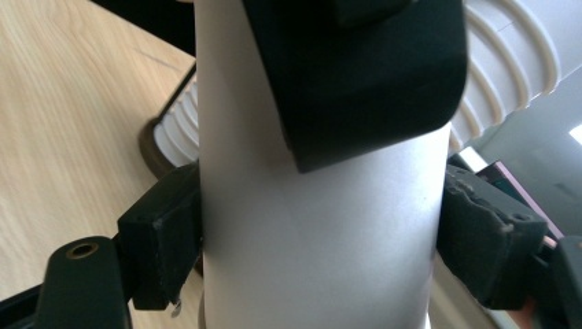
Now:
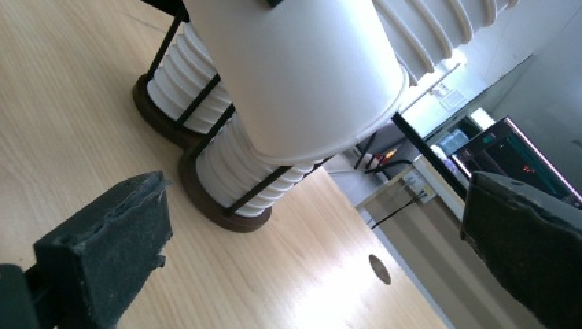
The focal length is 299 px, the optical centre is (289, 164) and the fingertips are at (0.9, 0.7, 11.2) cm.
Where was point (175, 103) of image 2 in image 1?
[183, 154]
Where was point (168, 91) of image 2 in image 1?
[176, 140]
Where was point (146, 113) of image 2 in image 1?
[152, 163]
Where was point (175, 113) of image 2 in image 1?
[182, 163]
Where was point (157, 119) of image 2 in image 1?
[163, 171]
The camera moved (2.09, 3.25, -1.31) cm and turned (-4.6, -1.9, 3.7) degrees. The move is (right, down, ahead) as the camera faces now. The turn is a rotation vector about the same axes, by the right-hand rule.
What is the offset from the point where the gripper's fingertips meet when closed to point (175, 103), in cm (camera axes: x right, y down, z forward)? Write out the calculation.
Match in image 1: (183, 154)
Lens distortion: small
With the camera's turn undone = (183, 154) rotated by (4.6, 1.9, -3.7) degrees = (192, 137)
Parallax in y = 137 - 103 = 34 px
Pixels from centre = 137 - 164 = -27 px
Depth = (focal length * move down - pixels from centre * move ahead) / parallax = (299 * 3.25 - (-27) * (-1.31)) / 34 = (971.75 - 35.37) / 34 = 936.38 / 34 = 27.5 cm
Right of the camera = (x - centre x) * depth / focal length = (175 - 289) * 27.5 / 299 = -10.5 cm
Down from the camera = (y - centre y) * depth / focal length = (103 - 164) * 27.5 / 299 = -5.6 cm
From the fingertips = (right, down, depth) - fingertips = (-10.5, -5.6, 27.5) - (0.9, 0.7, 11.2) = (-11.4, -6.3, 16.3) cm
Between the fingers? no
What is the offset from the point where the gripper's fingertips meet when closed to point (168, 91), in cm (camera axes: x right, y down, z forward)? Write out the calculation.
Match in image 1: (176, 140)
Lens distortion: small
With the camera's turn undone = (176, 140) rotated by (4.6, 1.9, -3.7) degrees = (184, 123)
Parallax in y = 123 - 91 = 32 px
Pixels from centre = 123 - 164 = -41 px
Depth = (focal length * move down - pixels from centre * move ahead) / parallax = (299 * 3.25 - (-41) * (-1.31)) / 32 = (971.75 - 53.71) / 32 = 918.04 / 32 = 28.7 cm
Right of the camera = (x - centre x) * depth / focal length = (168 - 289) * 28.7 / 299 = -11.6 cm
Down from the camera = (y - centre y) * depth / focal length = (91 - 164) * 28.7 / 299 = -7.0 cm
From the fingertips = (right, down, depth) - fingertips = (-11.6, -7.0, 28.7) - (0.9, 0.7, 11.2) = (-12.5, -7.7, 17.5) cm
Between the fingers? no
